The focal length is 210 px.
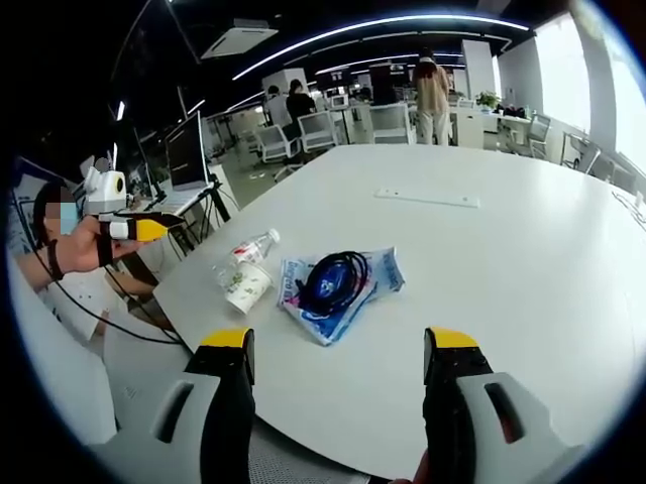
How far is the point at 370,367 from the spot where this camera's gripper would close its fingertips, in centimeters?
15.6

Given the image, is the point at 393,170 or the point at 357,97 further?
the point at 357,97

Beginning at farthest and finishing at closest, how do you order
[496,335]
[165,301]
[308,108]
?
1. [308,108]
2. [165,301]
3. [496,335]

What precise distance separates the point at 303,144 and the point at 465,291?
3.035 meters

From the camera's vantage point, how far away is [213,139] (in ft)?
15.153

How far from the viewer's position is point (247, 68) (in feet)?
12.897

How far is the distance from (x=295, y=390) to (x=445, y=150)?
1.030 meters

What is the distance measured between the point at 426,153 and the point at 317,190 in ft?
1.706

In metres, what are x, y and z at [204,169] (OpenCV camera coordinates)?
(-0.389, -0.197, 0.536)

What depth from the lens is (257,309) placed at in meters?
0.344

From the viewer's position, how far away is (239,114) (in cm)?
464.0

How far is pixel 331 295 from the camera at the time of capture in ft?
0.981

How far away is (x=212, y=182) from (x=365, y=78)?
3.525 m

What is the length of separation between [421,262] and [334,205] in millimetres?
313

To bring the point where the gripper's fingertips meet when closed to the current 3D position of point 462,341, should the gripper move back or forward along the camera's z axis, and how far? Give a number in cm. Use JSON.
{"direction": "back", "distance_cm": 4.8}

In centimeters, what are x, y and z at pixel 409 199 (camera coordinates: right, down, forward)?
(20.2, -9.6, 53.8)

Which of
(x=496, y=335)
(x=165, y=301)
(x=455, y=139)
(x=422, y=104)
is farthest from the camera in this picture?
(x=455, y=139)

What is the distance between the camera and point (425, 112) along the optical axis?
2.152 m

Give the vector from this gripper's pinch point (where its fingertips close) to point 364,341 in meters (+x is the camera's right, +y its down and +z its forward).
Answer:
(0.031, 0.089, 0.135)

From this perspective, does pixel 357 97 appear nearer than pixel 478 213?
No

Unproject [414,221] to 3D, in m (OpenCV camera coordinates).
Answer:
(0.182, -0.031, 0.458)

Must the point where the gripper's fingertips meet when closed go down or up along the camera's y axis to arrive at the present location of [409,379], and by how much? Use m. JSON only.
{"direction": "down", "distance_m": 0.120}

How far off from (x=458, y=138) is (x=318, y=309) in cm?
311.4

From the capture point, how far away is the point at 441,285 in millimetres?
305

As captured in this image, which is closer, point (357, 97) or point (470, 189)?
point (470, 189)

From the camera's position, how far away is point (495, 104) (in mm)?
2114

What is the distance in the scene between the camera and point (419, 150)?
2.868ft
